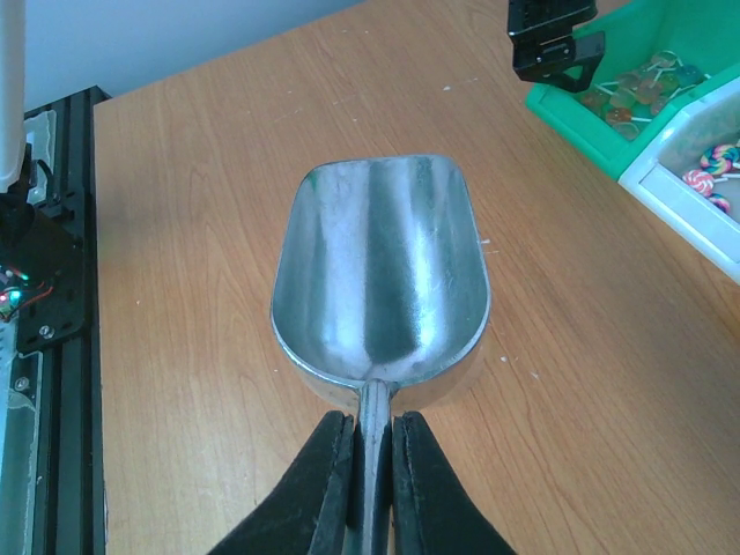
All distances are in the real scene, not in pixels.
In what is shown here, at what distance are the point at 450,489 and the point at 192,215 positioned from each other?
18.31 inches

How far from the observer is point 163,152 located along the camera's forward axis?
53.2 centimetres

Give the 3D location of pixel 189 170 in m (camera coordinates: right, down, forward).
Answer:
(-0.205, -0.120, 0.508)

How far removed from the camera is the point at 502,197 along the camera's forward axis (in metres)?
0.415

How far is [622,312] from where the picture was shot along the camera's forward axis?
0.343m

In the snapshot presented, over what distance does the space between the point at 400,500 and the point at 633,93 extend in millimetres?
499

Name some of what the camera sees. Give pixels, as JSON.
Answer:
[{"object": "empty metal scoop", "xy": [382, 272]}]

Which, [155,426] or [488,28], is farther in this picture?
[488,28]

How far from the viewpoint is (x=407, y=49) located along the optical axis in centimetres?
54.5

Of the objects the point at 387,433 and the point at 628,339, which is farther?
the point at 628,339

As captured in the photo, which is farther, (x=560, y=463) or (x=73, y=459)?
(x=73, y=459)

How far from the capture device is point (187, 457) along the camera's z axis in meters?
0.349

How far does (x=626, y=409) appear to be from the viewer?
0.310 meters

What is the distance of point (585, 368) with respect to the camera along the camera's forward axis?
329 mm

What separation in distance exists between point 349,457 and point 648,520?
0.293 metres

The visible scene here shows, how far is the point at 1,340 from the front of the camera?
1.432 feet

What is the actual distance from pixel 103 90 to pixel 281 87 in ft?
0.976

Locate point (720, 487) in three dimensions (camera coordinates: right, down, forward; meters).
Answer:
(0.218, 0.131, 0.279)
